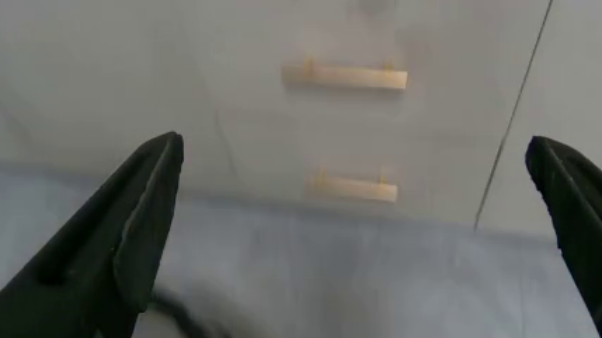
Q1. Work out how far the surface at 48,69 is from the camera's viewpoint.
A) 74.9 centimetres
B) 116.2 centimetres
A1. A

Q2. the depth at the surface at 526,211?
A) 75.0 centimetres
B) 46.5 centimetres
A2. A

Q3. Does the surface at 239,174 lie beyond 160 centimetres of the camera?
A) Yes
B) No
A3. B

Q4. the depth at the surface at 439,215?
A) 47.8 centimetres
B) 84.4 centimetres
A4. B

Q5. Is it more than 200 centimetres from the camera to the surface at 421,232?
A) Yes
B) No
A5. B

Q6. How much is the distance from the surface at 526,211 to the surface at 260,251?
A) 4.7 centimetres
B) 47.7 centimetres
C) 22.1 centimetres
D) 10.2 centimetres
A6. B

